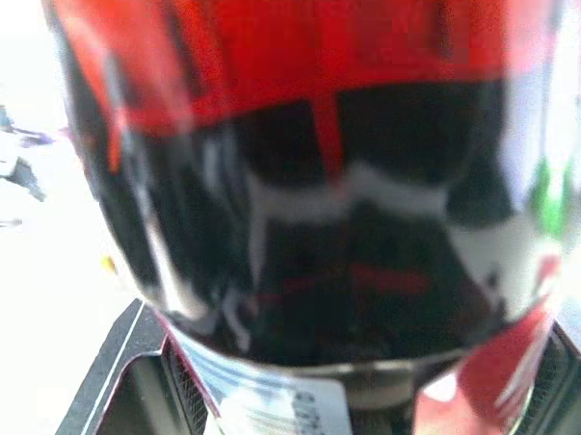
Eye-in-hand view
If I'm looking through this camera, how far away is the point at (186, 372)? ~6.4 cm
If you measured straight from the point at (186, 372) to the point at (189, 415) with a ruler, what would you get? ~1.3 cm
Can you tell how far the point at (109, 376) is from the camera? ~5.8 cm
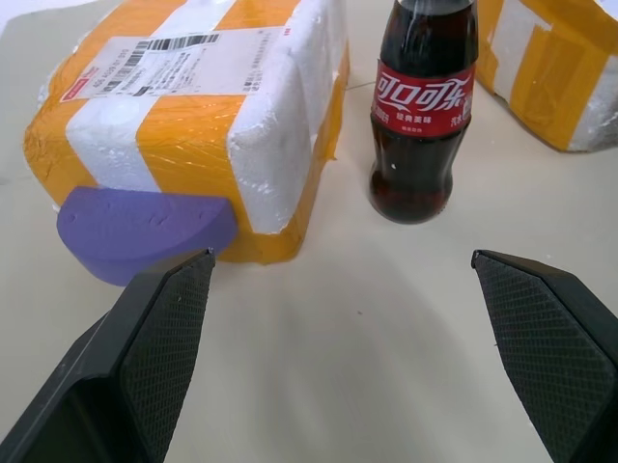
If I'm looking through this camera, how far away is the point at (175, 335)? ~7.5 cm
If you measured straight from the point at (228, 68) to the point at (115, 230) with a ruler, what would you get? ~10.3 cm
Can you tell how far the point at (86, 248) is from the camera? ~19.2 cm
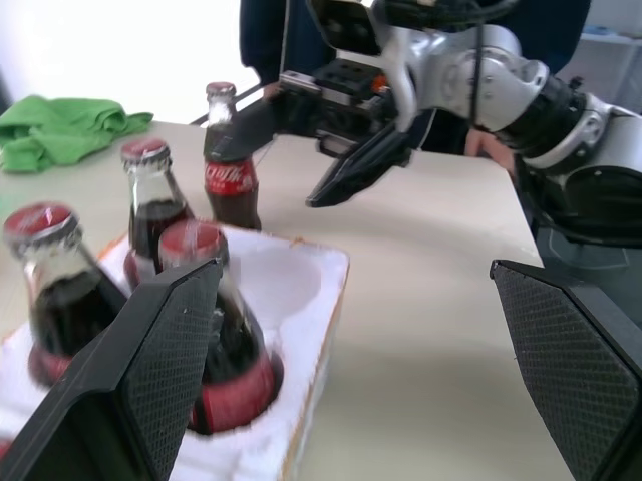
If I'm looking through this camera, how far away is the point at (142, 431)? ~6.1 cm
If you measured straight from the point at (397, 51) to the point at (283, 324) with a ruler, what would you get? ~18.3 cm
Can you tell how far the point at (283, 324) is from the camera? ~24.8 cm
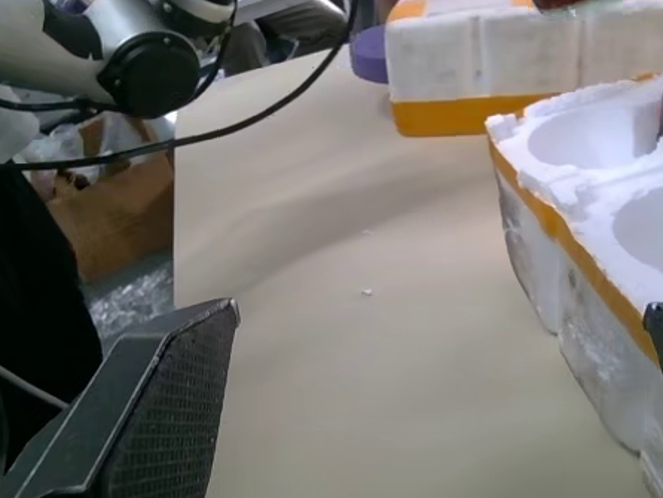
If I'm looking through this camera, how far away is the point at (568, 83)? ~47.6 cm
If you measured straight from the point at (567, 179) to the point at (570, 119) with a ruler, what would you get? ~7.4 cm
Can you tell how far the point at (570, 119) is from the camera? ~32.8 cm
